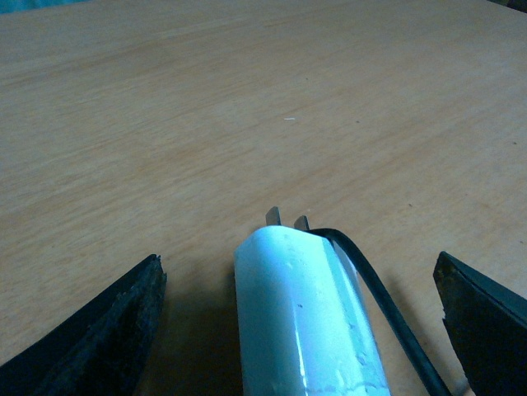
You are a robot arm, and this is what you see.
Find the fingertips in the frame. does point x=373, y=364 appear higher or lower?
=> Lower.
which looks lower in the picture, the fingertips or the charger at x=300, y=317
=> The charger at x=300, y=317.
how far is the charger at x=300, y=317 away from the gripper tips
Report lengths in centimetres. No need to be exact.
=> About 2 centimeters.
